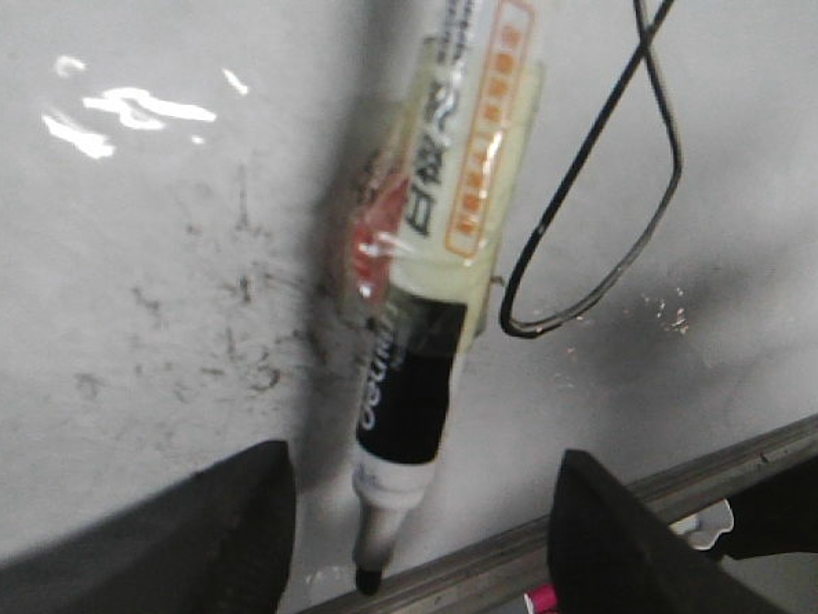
Expressed in the hand's own frame, the displacement to the marker at (476, 86) is 0.008m right, 0.067m up and 0.000m back.
